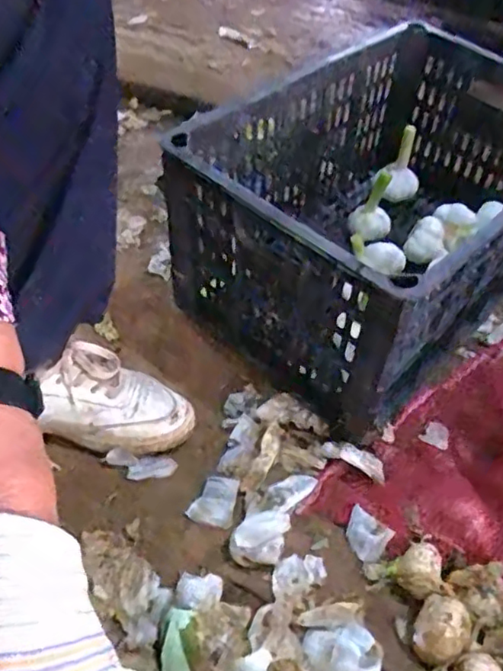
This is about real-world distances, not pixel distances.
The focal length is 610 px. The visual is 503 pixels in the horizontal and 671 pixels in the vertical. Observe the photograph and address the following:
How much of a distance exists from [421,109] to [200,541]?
2.130 feet

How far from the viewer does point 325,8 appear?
1.365 metres

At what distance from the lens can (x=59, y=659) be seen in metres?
0.230

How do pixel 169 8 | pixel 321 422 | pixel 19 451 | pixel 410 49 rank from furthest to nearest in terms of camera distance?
pixel 169 8 → pixel 410 49 → pixel 321 422 → pixel 19 451

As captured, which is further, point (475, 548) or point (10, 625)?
point (475, 548)

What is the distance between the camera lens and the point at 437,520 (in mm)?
545

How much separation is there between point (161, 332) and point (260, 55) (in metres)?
0.663

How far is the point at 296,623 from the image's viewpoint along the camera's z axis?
0.482 metres

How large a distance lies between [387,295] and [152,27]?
99.6 cm

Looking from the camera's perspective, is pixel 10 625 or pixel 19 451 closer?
pixel 10 625

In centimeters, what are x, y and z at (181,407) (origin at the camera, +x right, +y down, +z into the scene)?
(-6.8, 7.2, 60.7)

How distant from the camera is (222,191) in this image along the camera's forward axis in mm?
566

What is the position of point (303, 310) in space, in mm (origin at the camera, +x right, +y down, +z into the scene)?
(51, -23, 594)

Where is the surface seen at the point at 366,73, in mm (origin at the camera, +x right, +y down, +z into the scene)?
(142, -321, 758)

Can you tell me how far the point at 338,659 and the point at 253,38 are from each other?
1062 mm

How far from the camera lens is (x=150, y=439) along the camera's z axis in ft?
1.944

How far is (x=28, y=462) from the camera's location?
280 mm

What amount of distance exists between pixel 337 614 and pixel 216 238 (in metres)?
0.368

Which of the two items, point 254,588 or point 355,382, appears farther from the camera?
point 355,382

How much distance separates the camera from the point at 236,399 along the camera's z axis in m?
0.668

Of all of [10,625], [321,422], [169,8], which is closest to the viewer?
[10,625]

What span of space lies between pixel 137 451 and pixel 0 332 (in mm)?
304

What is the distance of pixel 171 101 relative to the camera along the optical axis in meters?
1.076
